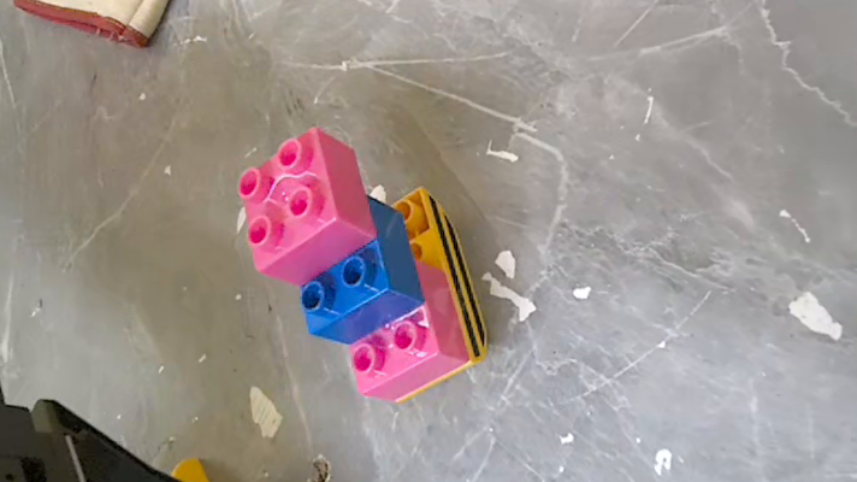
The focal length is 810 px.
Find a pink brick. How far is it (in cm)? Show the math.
Position in the image: (307, 197)
Endpoints: (248, 237), (360, 178)
Span in the image = sqrt((360 - 248)^2 + (237 - 178)^2) = 127 px
True span: about 3.7 cm
Distance from the camera = focal length * true span / span in the image = 810 * 3.7 / 127 = 23.6 cm
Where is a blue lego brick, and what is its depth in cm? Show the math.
Position in the image: (364, 293)
Endpoints: (329, 338), (408, 237)
Span in the image = sqrt((408 - 329)^2 + (338 - 237)^2) = 128 px
True span: about 3.8 cm
Distance from the camera = focal length * true span / span in the image = 810 * 3.8 / 128 = 24.0 cm
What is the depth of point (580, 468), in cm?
25.4
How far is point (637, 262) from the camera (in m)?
0.264
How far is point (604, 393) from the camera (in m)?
0.257
